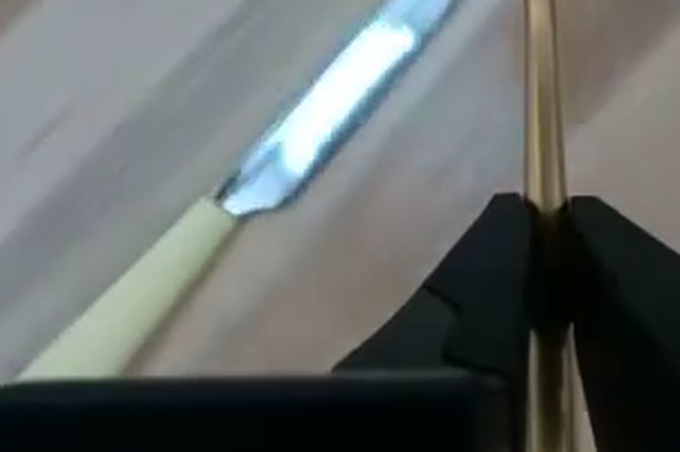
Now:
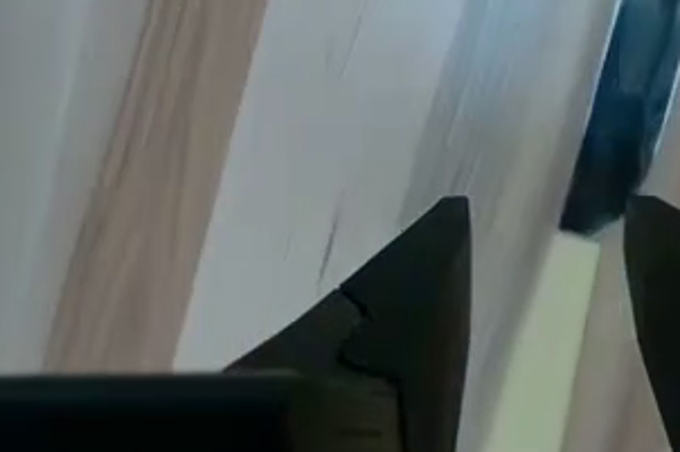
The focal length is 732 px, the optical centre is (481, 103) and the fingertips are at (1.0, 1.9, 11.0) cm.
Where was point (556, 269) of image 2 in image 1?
[189, 221]
